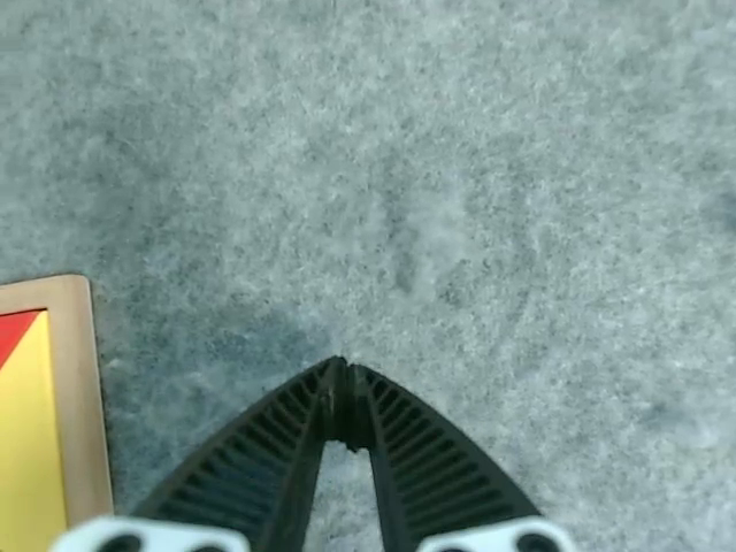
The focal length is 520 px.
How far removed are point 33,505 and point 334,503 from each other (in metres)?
0.096

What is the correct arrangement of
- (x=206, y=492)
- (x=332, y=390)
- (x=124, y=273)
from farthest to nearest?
(x=124, y=273), (x=332, y=390), (x=206, y=492)

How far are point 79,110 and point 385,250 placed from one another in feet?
0.388

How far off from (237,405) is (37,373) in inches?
2.56

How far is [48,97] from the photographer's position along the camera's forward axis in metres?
0.182

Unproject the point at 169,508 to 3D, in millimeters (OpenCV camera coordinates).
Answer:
(-33, 36, 81)

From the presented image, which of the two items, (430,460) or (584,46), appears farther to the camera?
(584,46)

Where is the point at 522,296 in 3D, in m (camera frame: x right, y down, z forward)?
(0.042, 0.006, 0.153)

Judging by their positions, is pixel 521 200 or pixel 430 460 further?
pixel 521 200

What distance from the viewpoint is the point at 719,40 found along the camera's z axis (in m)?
0.150

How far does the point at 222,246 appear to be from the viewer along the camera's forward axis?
16.8cm

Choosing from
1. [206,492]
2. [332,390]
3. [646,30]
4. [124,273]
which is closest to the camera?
[206,492]

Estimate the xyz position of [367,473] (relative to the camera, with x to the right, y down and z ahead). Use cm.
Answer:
(-0.4, 5.9, 15.7)

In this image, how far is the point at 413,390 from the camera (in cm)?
15.6

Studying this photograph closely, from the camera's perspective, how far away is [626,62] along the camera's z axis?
0.153m

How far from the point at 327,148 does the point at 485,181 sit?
51 millimetres

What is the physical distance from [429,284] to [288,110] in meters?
0.073

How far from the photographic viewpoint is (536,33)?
15.8cm

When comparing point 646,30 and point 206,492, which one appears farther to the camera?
point 646,30

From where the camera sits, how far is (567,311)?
15.1 centimetres

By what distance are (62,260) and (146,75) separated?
2.72 inches

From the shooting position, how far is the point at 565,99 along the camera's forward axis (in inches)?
6.12

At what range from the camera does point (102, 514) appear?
0.164 m
